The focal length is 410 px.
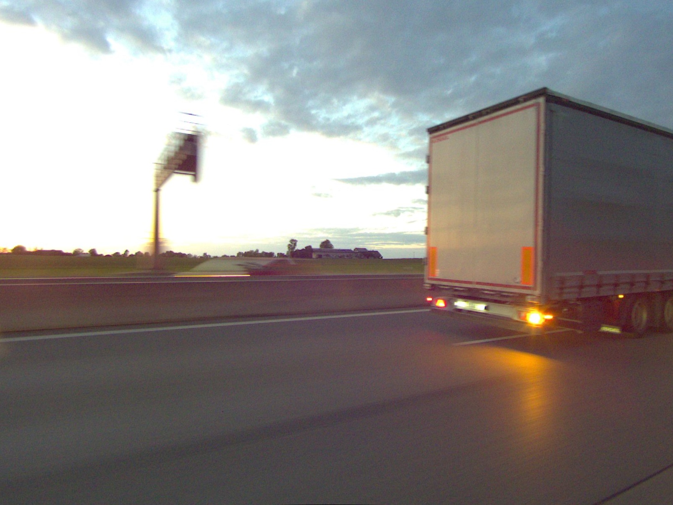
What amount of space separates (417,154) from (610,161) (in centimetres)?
364

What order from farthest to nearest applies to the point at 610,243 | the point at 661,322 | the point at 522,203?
the point at 661,322
the point at 610,243
the point at 522,203

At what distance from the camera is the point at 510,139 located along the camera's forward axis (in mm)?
5634

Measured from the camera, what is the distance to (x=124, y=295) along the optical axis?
836 cm

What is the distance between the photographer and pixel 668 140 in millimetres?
8368

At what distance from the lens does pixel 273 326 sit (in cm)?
836

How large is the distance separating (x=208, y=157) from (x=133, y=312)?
13.3 meters

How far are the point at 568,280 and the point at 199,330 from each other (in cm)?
646

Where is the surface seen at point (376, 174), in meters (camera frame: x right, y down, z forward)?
(0.71, -1.33, 7.40)

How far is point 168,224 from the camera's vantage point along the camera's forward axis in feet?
94.4

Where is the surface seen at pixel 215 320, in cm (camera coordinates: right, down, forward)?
(-261, 141, 891)

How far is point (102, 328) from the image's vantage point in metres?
7.86

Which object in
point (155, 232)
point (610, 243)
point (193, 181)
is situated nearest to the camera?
point (610, 243)

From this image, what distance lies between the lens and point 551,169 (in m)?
6.49

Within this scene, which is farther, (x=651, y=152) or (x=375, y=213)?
(x=651, y=152)

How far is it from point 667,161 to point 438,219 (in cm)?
582

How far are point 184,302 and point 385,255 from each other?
4595 mm

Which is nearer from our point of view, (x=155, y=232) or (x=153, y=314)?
(x=153, y=314)

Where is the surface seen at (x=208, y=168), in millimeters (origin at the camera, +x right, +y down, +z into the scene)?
(-6255, -3952, 20178)

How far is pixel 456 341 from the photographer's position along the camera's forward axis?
6939 mm

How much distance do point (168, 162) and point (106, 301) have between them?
16115 mm

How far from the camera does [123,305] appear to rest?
8344 mm

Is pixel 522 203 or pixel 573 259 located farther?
pixel 573 259
